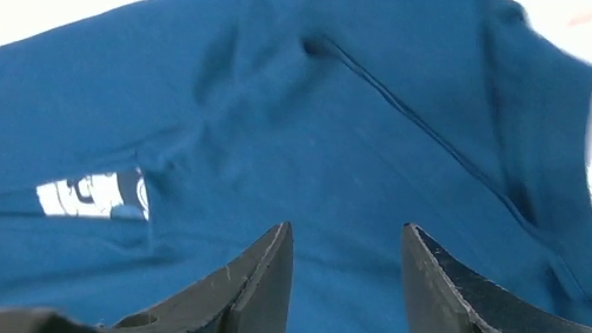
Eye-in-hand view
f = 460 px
After a 14 cm push forward along its pointing axis, is the end effector still shy of the navy cloth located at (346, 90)?
No.

